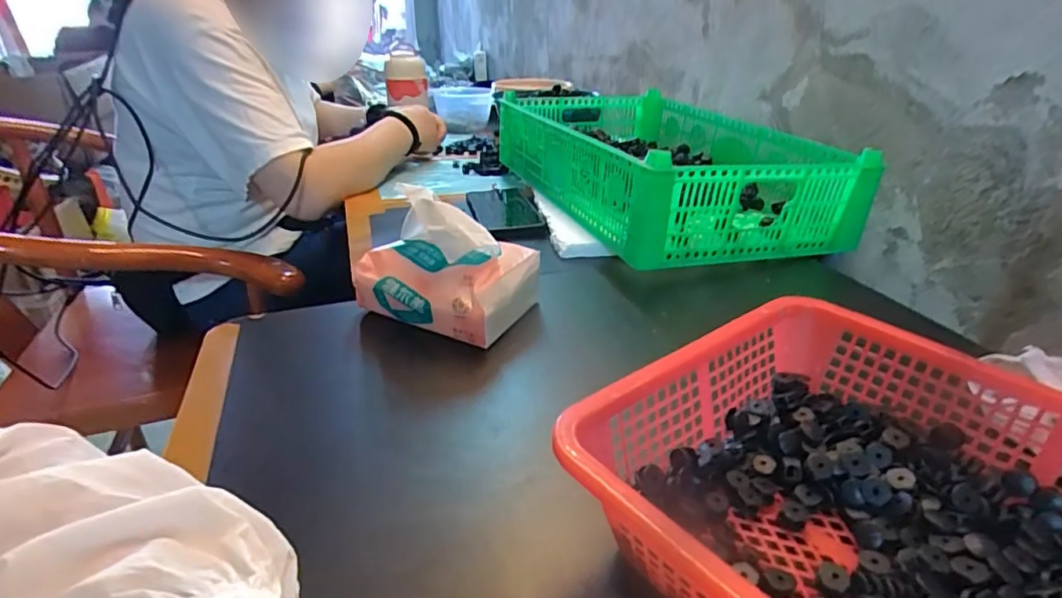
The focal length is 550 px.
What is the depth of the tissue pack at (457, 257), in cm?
47.1
